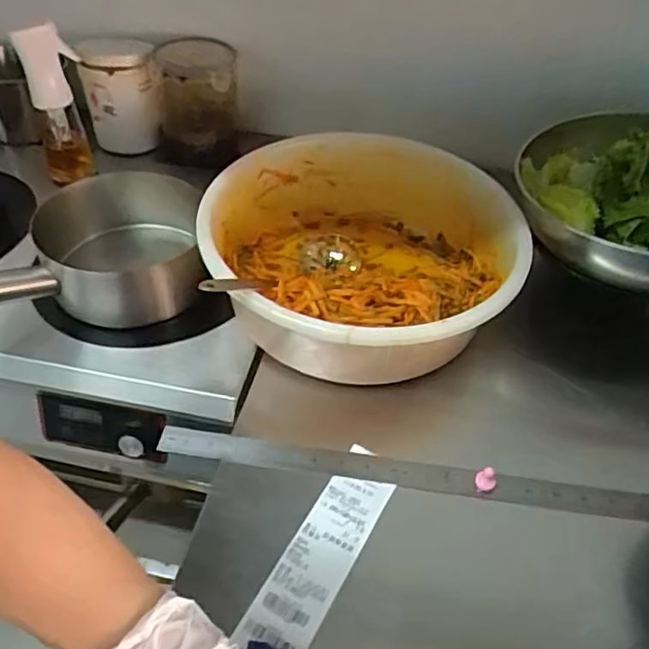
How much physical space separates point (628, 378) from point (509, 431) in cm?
27.0

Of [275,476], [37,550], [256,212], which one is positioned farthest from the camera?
[256,212]

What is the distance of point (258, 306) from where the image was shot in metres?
0.58

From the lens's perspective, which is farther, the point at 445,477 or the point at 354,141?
the point at 354,141

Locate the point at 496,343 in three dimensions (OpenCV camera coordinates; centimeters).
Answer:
(24.2, 2.7, 86.2)

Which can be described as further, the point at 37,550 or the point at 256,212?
the point at 256,212

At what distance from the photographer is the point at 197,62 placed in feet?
2.90

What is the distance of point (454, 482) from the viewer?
583mm

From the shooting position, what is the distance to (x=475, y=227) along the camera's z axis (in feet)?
2.56

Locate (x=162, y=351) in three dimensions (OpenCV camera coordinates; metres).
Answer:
(-0.180, 0.030, 0.678)

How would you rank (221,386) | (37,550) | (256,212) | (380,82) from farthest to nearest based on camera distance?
1. (380,82)
2. (256,212)
3. (221,386)
4. (37,550)

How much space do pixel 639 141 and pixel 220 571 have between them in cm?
61.8

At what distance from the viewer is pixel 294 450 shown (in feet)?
1.97

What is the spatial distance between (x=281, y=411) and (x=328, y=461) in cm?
10.9

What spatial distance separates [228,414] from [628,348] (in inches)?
20.96

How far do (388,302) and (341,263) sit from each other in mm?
159

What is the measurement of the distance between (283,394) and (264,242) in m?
0.23

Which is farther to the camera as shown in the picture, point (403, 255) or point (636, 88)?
point (636, 88)

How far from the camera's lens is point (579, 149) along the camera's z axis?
0.82m

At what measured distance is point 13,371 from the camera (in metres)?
0.66

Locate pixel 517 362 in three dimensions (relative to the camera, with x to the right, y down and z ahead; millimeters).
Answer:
(267, 53, 846)

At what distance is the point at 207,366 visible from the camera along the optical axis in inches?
26.03

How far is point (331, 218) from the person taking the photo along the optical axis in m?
0.86
